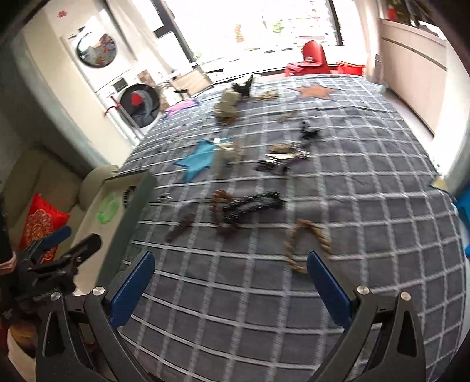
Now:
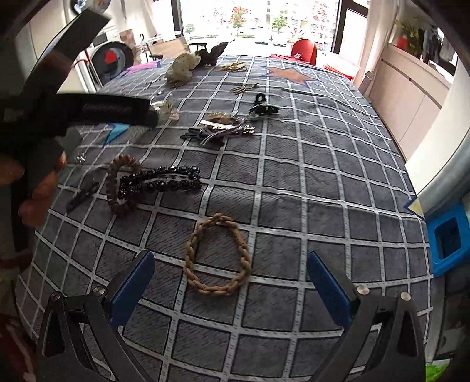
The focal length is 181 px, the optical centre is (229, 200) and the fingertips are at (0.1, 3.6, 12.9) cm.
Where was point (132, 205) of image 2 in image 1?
[236, 226]
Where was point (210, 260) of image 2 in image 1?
[302, 251]
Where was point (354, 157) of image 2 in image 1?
[383, 157]
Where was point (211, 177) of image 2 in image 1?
[287, 196]
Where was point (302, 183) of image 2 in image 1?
[351, 187]
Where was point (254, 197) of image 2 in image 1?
[321, 204]
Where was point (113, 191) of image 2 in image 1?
[217, 218]
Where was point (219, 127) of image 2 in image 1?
[283, 157]
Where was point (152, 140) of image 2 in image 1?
[230, 175]
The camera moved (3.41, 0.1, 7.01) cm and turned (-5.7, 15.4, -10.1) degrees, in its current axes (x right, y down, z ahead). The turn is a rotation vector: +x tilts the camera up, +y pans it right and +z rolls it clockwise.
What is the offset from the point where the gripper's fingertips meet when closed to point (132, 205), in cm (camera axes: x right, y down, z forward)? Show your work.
Same point in image 1: (236, 226)
Lens distortion: too large to triangulate
Estimated depth ≈ 14.9 cm
Right of the camera ≈ -9.0 cm
Down from the camera ≈ 0.4 cm
From the fingertips = (right, down, depth) - fingertips = (-9.0, 0.4, 14.9) - (0.1, 3.6, 12.9) = (-9.1, -3.2, 2.0) cm
Between the fingers? no
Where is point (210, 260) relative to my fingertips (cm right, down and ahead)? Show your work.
Same point in image 1: (302, 251)
Lens distortion: too large to triangulate
Estimated depth ≈ 12.8 cm
Right of the camera ≈ -1.4 cm
Down from the camera ≈ 4.4 cm
From the fingertips = (right, down, depth) - fingertips = (-1.4, 4.4, 12.8) - (0.1, 3.6, 12.9) = (-1.5, 0.8, -0.1) cm
Between the fingers? yes
